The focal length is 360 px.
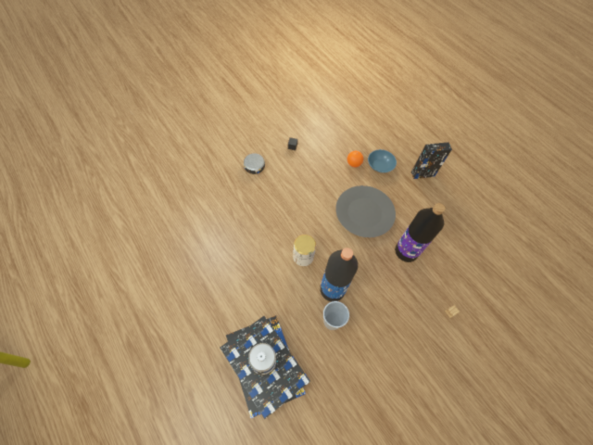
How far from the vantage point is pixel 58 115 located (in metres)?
1.57

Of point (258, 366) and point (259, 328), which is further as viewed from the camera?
point (259, 328)

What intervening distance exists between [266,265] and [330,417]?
51.4 cm

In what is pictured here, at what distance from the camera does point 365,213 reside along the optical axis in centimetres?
139.0

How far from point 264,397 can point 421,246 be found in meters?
0.67

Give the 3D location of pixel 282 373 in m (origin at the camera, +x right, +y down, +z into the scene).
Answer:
(-0.042, 0.444, 1.070)

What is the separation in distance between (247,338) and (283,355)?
12.1cm

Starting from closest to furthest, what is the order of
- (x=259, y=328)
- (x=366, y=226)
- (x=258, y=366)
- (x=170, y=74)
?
1. (x=258, y=366)
2. (x=259, y=328)
3. (x=366, y=226)
4. (x=170, y=74)

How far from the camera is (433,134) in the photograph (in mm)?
1602

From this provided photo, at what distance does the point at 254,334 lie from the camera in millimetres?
1120

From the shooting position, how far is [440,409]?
1081 millimetres

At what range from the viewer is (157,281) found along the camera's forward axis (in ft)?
4.05

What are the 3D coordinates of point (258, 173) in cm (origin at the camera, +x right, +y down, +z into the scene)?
(-15.5, -19.6, 146.4)

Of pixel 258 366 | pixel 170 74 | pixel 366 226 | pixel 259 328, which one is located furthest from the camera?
pixel 170 74

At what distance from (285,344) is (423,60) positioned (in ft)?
5.09

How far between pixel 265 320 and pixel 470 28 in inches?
75.67

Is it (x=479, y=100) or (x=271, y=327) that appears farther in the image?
(x=479, y=100)

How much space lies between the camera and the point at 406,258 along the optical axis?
1280 millimetres

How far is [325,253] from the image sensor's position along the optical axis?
4.292ft

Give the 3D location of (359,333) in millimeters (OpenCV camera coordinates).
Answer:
(206, 360, 1178)

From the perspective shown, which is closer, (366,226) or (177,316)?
(177,316)

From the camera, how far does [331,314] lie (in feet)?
3.93

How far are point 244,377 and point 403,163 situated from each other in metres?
1.03
